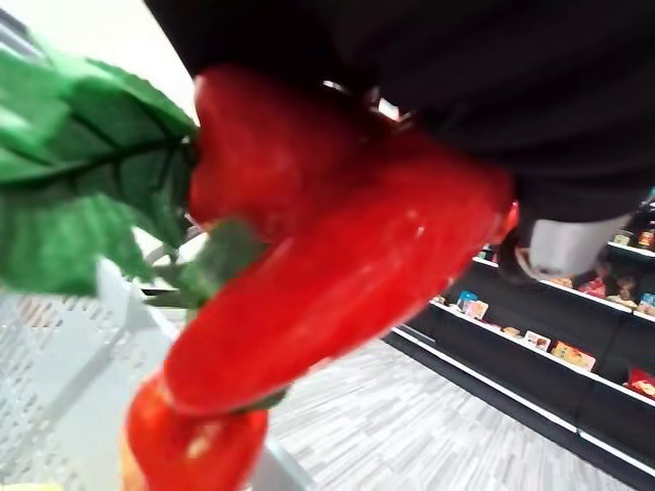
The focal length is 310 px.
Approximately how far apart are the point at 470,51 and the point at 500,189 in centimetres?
3.5

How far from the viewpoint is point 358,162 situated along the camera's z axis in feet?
0.227

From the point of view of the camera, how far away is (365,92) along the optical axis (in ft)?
0.259

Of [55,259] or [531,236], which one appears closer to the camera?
[55,259]

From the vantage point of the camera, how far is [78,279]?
0.080 meters

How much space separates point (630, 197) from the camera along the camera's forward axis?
7.2 cm

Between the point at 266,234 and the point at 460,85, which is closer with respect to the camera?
the point at 460,85

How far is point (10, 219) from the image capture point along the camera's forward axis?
0.066 meters

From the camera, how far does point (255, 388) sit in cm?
6.5

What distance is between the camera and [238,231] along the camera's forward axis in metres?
0.079

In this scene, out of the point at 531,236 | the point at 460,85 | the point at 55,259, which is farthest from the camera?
the point at 531,236

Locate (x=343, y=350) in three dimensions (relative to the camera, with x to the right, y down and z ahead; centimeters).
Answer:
(0.2, 2.0, 6.4)

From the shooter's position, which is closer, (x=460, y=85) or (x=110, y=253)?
(x=460, y=85)

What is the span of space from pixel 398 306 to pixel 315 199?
2.9 centimetres

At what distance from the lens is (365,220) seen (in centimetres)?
6.1

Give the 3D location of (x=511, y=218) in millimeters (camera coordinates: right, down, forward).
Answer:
(65, -13, 115)

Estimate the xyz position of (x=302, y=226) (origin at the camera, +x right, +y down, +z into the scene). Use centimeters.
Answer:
(-0.7, -0.6, 6.6)

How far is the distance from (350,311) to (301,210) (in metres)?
0.025

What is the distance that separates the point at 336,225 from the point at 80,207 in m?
0.066

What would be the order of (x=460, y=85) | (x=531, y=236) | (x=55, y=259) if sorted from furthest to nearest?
(x=531, y=236) → (x=55, y=259) → (x=460, y=85)

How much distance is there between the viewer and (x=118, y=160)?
2.96 inches

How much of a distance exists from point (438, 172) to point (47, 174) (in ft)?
0.277
